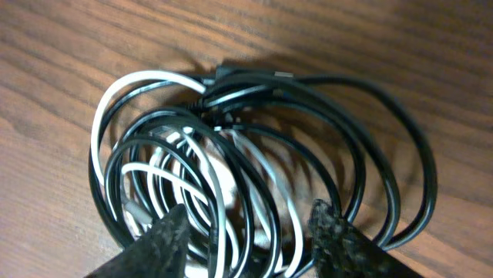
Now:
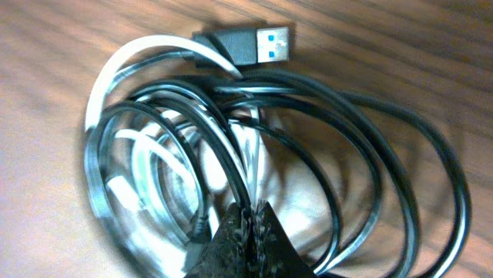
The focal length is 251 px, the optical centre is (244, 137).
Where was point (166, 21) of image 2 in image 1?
[156, 51]
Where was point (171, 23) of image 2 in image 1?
[161, 53]
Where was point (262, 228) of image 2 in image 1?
on the gripper
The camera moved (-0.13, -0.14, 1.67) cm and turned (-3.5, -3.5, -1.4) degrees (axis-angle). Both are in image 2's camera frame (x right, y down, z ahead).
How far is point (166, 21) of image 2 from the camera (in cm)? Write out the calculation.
Match in image 1: (156, 51)
Lens distortion: small
With the camera's turn undone = (156, 51) rotated by (3.5, 3.5, 1.4) degrees = (173, 33)
Parallax in y = 33 - 21 = 12 px
Pixels from centre = 33 - 137 = -104 px
Depth = (focal length * move down - pixels from centre * move ahead) / parallax = (251 * (-0.14) - (-104) * 1.67) / 12 = (-35.14 - (-173.68)) / 12 = 138.54 / 12 = 11.5 cm
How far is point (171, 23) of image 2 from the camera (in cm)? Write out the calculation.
Match in image 1: (161, 53)
Lens distortion: small
With the camera's turn undone = (161, 53) rotated by (3.5, 3.5, 1.4) degrees = (178, 35)
Parallax in y = 35 - 23 = 12 px
Pixels from centre = 35 - 137 = -102 px
Depth = (focal length * move down - pixels from centre * move ahead) / parallax = (251 * (-0.14) - (-102) * 1.67) / 12 = (-35.14 - (-170.34)) / 12 = 135.2 / 12 = 11.3 cm
